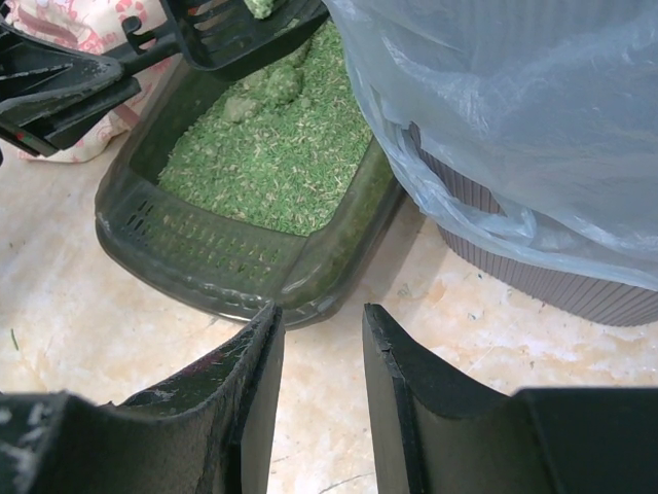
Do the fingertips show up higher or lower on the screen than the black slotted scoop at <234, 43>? Lower.
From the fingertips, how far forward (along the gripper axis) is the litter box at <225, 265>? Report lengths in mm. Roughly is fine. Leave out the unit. 127
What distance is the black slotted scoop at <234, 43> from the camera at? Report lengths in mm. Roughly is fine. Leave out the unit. 308
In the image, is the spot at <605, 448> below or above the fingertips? Below.
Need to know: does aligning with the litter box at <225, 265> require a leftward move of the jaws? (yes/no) Yes.
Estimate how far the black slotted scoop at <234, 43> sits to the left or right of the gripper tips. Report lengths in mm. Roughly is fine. left: 66
